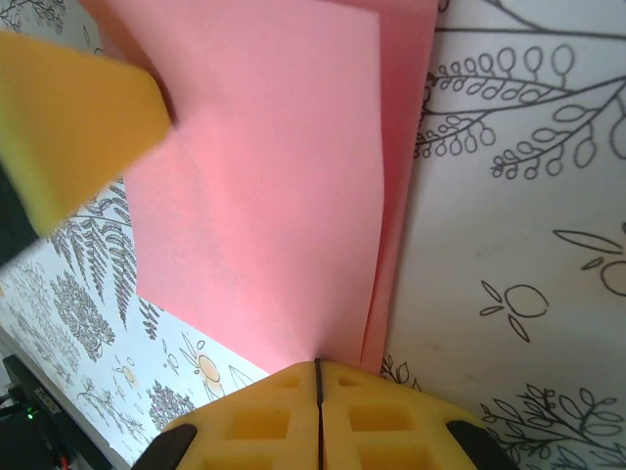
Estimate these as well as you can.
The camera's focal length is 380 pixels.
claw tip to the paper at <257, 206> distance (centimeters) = 4.5
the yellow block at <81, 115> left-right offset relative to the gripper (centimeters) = 4.4 left
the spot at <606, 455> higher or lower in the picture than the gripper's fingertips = lower
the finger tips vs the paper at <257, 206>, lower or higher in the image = lower
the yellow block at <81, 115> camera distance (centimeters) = 6.8
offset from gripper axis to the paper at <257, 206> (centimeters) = 1.5 left / 3.8 up
